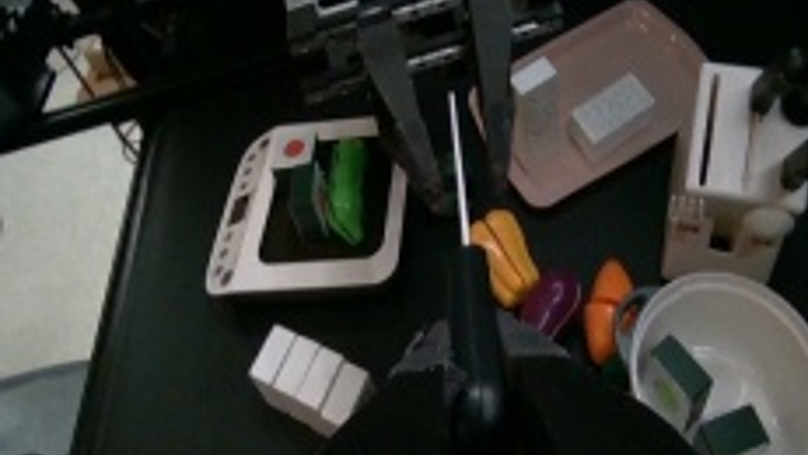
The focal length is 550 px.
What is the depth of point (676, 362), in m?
0.378
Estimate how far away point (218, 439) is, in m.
0.441
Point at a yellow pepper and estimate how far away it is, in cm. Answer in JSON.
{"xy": [512, 267], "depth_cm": 43.4}
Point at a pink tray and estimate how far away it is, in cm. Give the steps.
Location: (631, 36)
Endpoints: (560, 39), (632, 160)
Span in pixels = √((632 - 560)² + (160 - 39)²) = 141 px
Actual span ≈ 14.8 cm
Depth = focal length · actual span / span in pixels = 550 · 14.8 / 141 = 57.7 cm
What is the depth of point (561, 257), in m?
0.476
